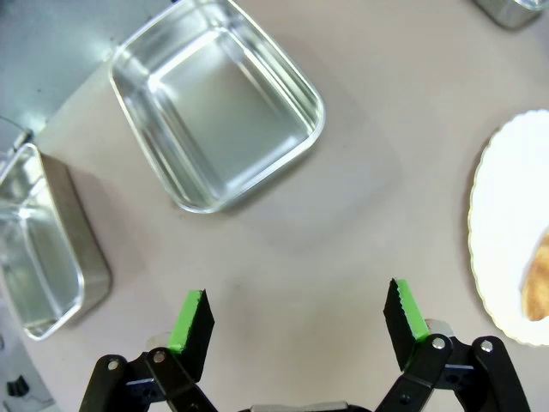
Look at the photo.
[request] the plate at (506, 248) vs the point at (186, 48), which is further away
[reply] the point at (186, 48)
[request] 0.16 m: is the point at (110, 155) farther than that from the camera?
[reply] yes
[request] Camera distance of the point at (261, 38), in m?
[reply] 0.223 m
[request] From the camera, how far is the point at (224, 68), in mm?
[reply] 269 mm
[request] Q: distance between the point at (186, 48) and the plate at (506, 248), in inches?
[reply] 13.7 in
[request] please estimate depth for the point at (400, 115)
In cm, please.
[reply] 24.6 cm
